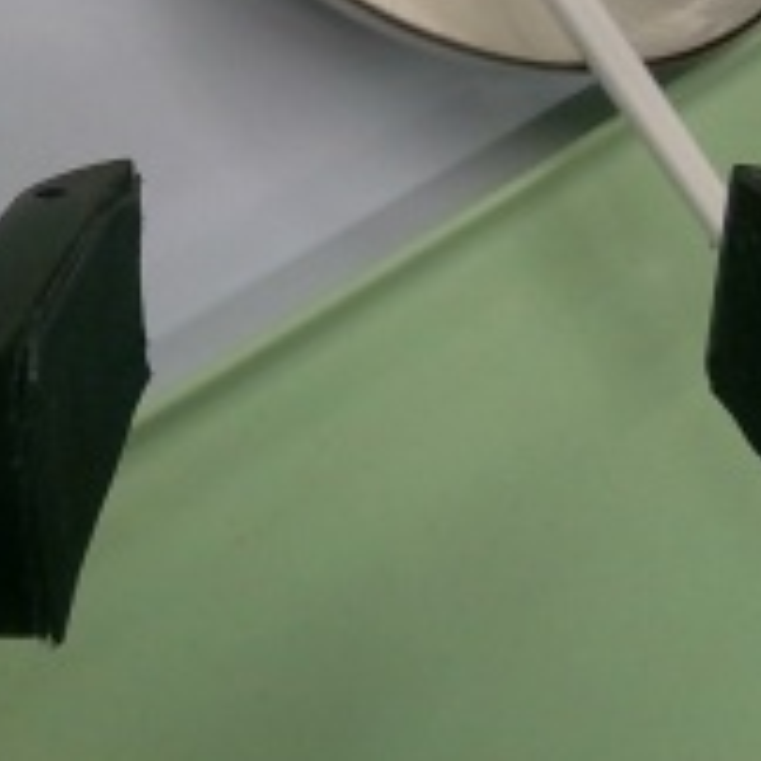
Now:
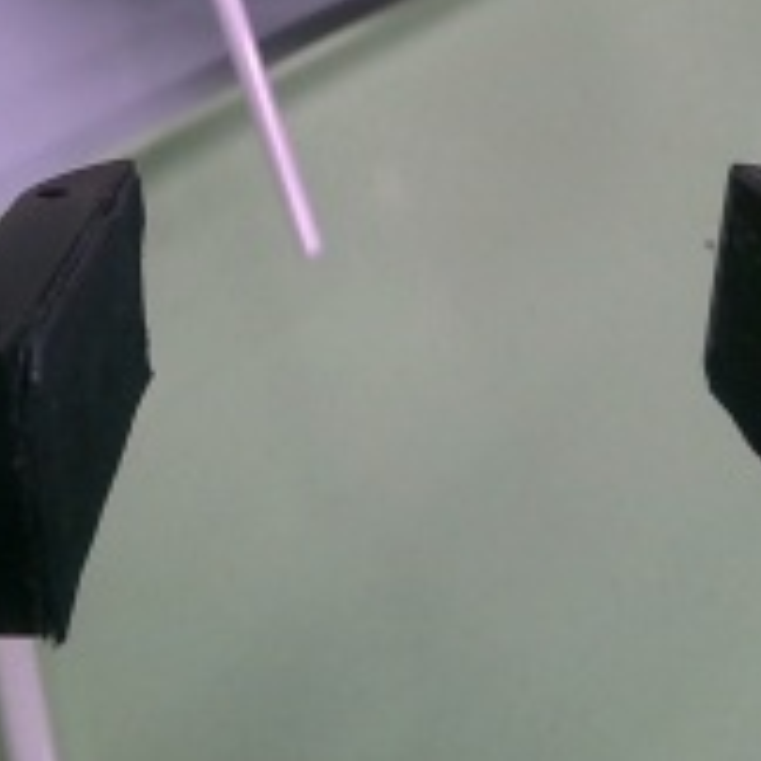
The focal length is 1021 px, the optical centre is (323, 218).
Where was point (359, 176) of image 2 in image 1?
[620, 259]
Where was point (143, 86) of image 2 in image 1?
[417, 172]
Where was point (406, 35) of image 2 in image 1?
hidden
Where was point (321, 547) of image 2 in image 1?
[590, 630]
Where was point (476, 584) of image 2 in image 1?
[737, 674]
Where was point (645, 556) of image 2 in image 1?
out of view
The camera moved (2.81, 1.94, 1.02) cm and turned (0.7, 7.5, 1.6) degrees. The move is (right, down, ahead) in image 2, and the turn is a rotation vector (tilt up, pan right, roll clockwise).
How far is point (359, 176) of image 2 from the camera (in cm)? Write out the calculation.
Match in image 1: (620, 259)
Lens distortion: small
Without the rotation = (620, 259) rotated by (-0.7, -7.5, -1.6) degrees = (481, 264)
Disparity in x = 481 − 359 = 122 px
Pixels from centre = 481 − 323 = 158 px
Depth = (focal length × move right − pixels from centre × move ahead) / disparity = (1021 × 2.81 − 158 × 1.02) / 122 = (2869.01 − 161.16) / 122 = 2707.85 / 122 = 22.2 cm
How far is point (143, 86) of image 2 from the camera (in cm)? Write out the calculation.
Match in image 1: (417, 172)
Lens distortion: small
Without the rotation = (417, 172) rotated by (-0.7, -7.5, -1.6) degrees = (282, 184)
Disparity in x = 282 − 143 = 139 px
Pixels from centre = 282 − 323 = -41 px
Depth = (focal length × move right − pixels from centre × move ahead) / disparity = (1021 × 2.81 − (-41) × 1.02) / 139 = (2869.01 − (-41.82)) / 139 = 2910.83 / 139 = 20.9 cm
